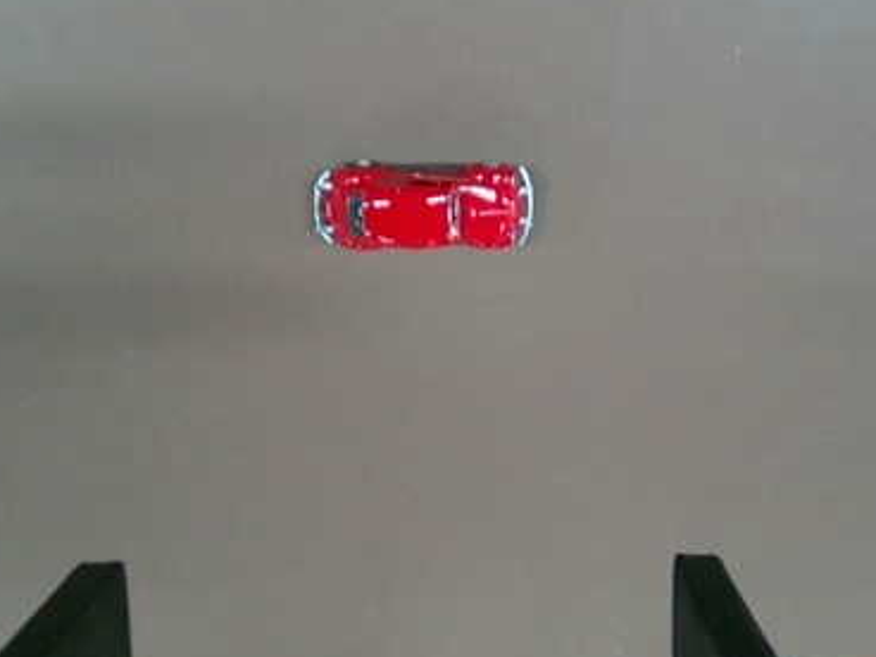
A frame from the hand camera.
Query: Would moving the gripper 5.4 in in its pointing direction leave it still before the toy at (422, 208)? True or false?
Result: True
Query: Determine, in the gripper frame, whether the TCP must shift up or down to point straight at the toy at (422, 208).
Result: Up
